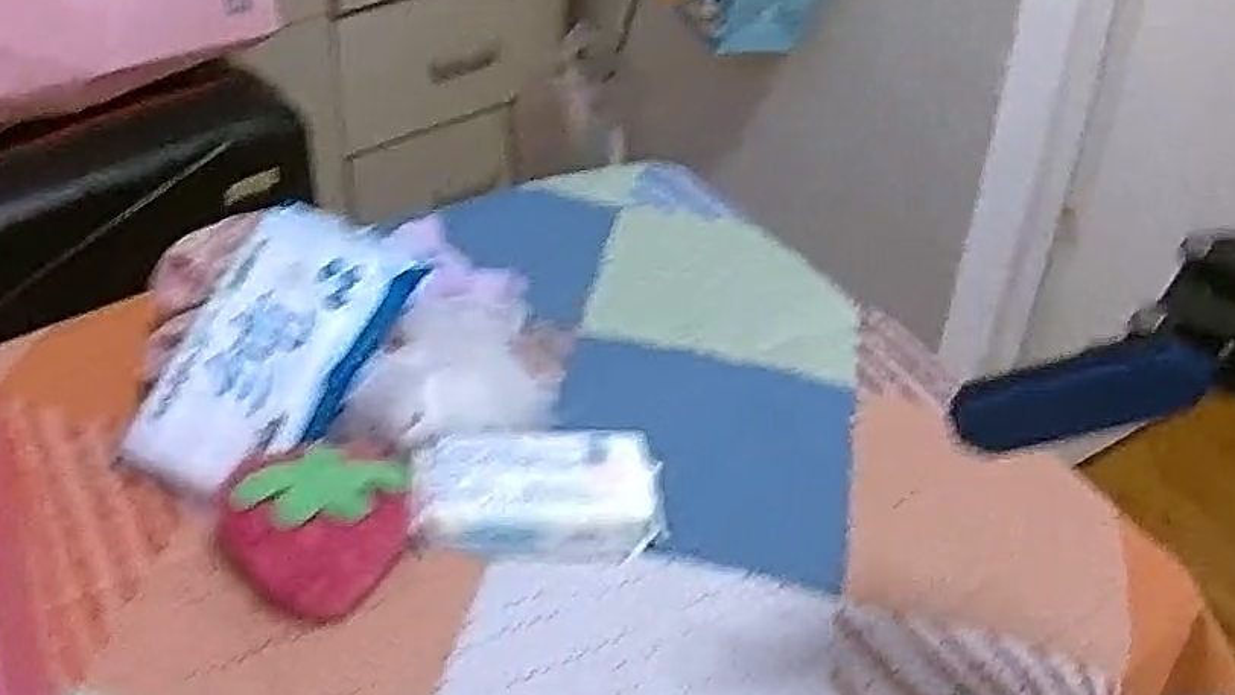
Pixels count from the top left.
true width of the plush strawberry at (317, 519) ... 6.2cm.
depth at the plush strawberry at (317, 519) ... 36.2cm.
